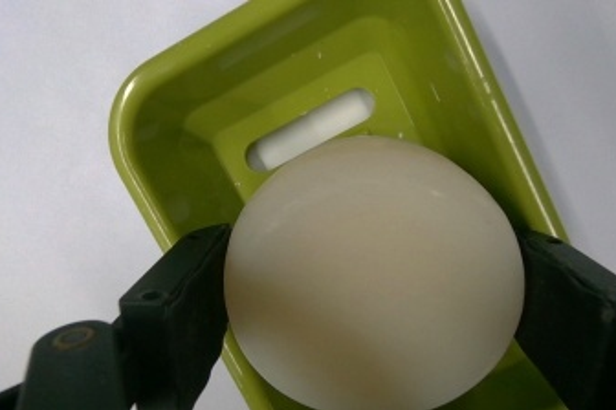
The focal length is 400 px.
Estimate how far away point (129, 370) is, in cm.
6.6
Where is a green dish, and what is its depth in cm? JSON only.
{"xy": [288, 52], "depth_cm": 10.8}
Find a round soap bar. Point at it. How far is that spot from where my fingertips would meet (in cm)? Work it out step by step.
Where the fingertips would meet: pixel (359, 242), depth ~ 11.2 cm
Round soap bar: pixel (374, 286), depth ~ 7.6 cm
Ahead = object depth - fingertip depth = 7.6 - 11.2 = -3.6 cm
Right of the fingertips ~ 0.0 cm
Down from the fingertips ~ 0.6 cm
Straight-line distance = sqrt(ahead**2 + right**2 + down**2) = sqrt((-3.6)**2 + 0.0**2 + 0.6**2) = 3.6 cm
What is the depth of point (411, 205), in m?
0.073
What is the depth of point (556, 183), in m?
0.124
